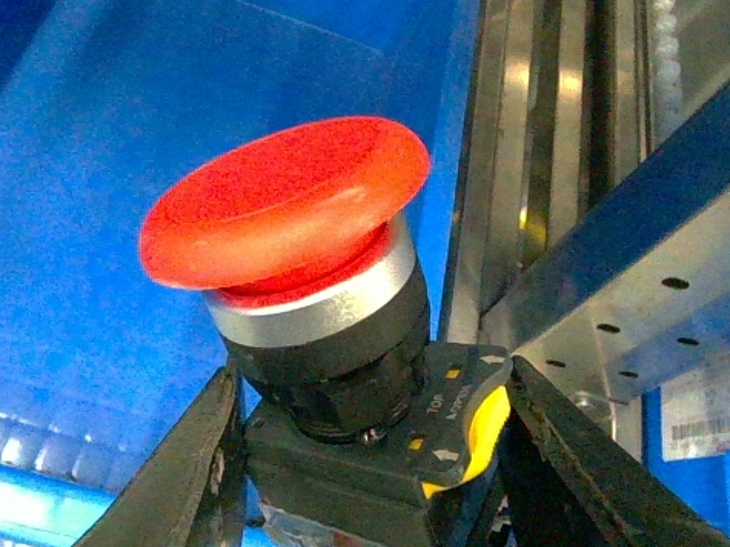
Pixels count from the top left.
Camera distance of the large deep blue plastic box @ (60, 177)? 415 mm
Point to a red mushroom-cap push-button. (282, 198)
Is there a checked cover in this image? no
